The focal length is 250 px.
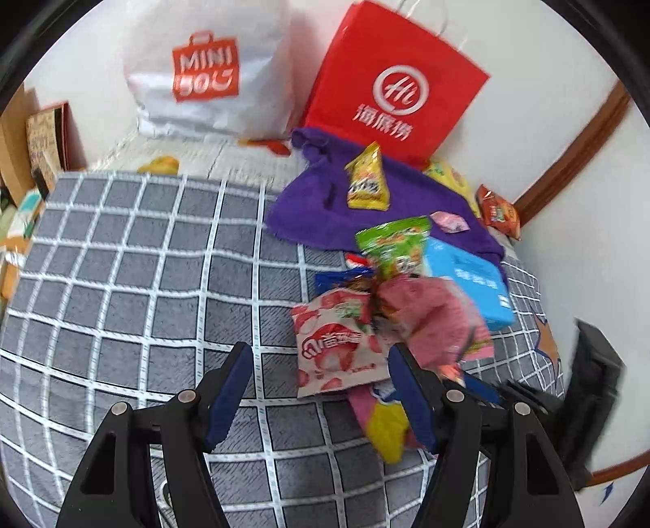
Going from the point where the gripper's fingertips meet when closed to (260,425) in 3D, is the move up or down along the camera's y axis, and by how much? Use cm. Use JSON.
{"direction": "down", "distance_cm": 5.9}

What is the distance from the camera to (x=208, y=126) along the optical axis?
10.63 inches

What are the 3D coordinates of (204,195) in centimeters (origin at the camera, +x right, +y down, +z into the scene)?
(-11.4, -8.6, 21.8)

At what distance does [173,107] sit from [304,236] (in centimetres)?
25.8

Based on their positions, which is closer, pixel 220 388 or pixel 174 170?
pixel 220 388

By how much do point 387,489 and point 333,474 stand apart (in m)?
0.052

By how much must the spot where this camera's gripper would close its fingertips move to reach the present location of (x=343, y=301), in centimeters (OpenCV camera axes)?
(1.6, -2.1, 4.8)

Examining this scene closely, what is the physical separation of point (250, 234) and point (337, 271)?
0.089 metres

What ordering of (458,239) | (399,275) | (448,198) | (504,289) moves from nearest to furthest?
(399,275) < (504,289) < (458,239) < (448,198)

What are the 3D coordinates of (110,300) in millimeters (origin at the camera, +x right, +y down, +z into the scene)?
(-161, 14, 142)

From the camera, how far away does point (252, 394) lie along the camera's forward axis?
0.155m

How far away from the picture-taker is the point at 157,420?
5.9cm

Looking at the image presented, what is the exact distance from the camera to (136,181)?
0.614 feet

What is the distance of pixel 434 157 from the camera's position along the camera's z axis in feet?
1.508

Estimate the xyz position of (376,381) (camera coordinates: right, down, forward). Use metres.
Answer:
(0.035, 0.062, 0.147)

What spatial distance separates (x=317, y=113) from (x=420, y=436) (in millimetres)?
392

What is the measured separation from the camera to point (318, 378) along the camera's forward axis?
16.4 centimetres

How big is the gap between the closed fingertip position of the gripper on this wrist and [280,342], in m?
0.062

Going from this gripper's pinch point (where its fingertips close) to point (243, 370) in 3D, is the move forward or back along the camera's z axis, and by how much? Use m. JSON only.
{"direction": "back", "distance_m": 0.038}

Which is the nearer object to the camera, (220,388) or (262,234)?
(220,388)

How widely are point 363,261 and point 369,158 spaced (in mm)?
150

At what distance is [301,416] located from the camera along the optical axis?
0.156 meters

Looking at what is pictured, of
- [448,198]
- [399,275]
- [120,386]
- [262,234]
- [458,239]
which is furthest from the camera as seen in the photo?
[448,198]

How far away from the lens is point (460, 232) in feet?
1.259

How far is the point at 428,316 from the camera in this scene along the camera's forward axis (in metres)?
0.148

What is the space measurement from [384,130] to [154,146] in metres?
0.344

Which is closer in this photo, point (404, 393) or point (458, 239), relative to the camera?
point (404, 393)
